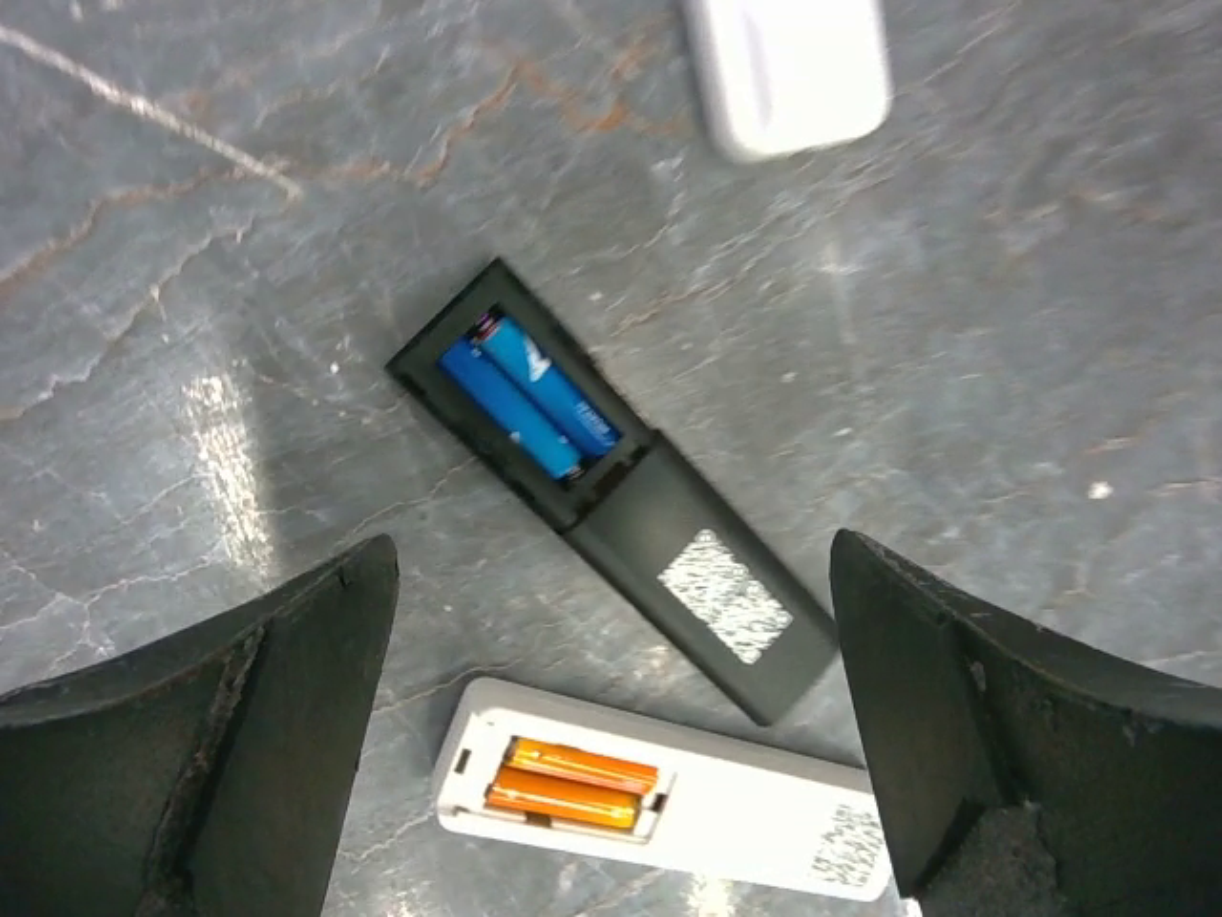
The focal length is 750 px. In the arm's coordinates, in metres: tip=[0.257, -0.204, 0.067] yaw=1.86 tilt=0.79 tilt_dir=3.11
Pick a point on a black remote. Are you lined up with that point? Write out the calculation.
Black remote: pixel (632, 507)
Going straight down, the gripper lands at: (558, 514)
Error right in the picture ≈ 0.019 m
Error up in the picture ≈ 0.001 m
Picture right, in the arm's axes = (cos(yaw), sin(yaw)) = (cos(1.86), sin(1.86)) = (-0.285, 0.958)
Picture up, in the arm's axes = (-sin(yaw), cos(yaw)) = (-0.958, -0.285)
Move = error right * picture right + error up * picture up = 0.019 * (-0.285, 0.958) + 0.001 * (-0.958, -0.285) = (-0.006, 0.018) m
Target = tip + move = (0.257, -0.204) + (-0.006, 0.018) = (0.251, -0.186) m
Distance to move = sqrt((-0.006)^2 + 0.018^2) = 0.019 m
Lined up (within 0.02 m)? 0.019 < 0.02, so yes
